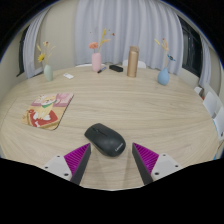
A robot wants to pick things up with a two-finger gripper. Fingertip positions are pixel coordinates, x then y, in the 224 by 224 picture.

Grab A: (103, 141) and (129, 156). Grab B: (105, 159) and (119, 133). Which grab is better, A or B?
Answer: B

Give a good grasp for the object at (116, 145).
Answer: [[94, 152], [116, 130]]

